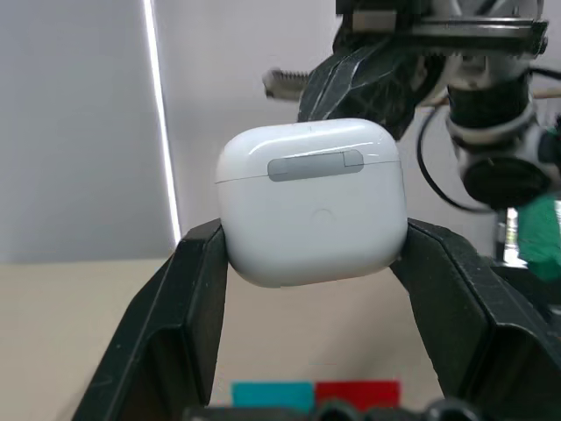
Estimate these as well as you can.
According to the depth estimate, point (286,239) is 8.7 cm from the camera.
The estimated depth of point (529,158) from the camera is 27.0 cm.
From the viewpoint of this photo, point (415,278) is 9.2 cm away.
